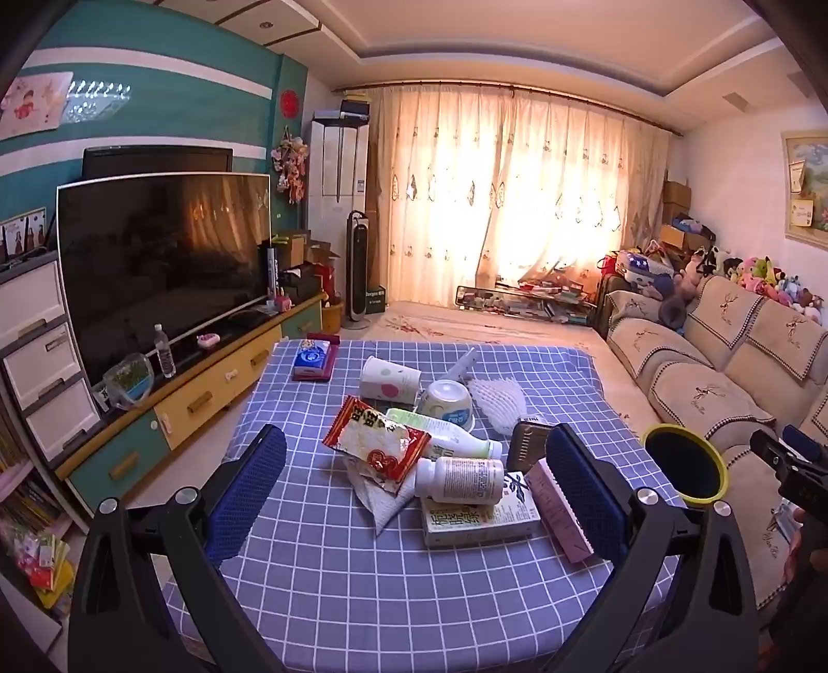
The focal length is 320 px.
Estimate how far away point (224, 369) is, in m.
1.384
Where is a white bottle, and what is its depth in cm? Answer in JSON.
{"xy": [444, 480], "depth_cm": 27.6}
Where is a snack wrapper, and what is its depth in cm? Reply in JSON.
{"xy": [386, 447], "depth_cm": 33.4}
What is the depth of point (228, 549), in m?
0.061
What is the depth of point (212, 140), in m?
1.405
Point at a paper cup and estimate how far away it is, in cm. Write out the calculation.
Pixel: (383, 379)
Opposite edges: (384, 399), (395, 363)
Size in pixels = sqrt((395 - 384)**2 + (399 - 363)**2) = 38 px
Actual size ~ 5.8 cm
Distance = focal length * actual size / size in pixels = 320 * 5.8 / 38 = 48.8 cm
